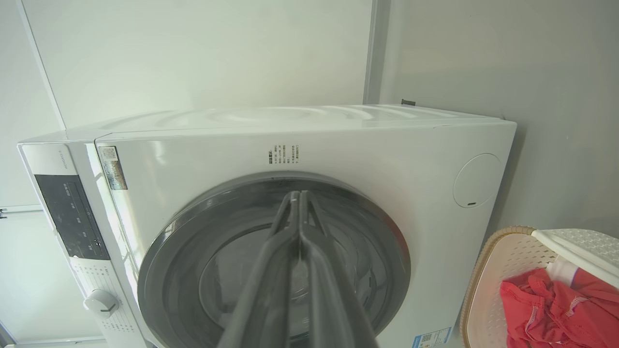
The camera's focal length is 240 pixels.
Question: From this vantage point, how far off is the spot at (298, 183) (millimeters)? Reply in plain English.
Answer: The distance from the camera to the spot at (298, 183) is 344 mm.

